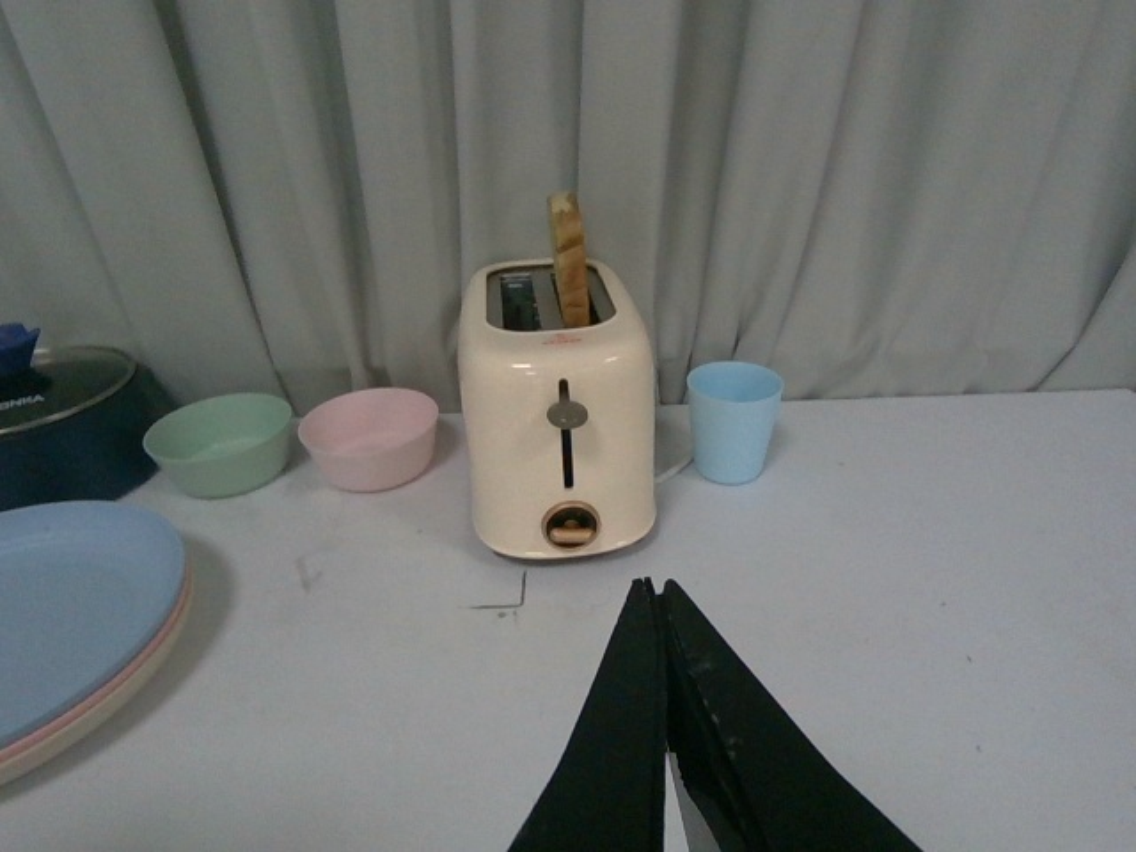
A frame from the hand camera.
Determine whether the cream toaster is narrower than 10 centimetres. (Y/N)
=> N
What's the depth to the cream toaster? Give it in centimeters. Just the number.
=> 43.7
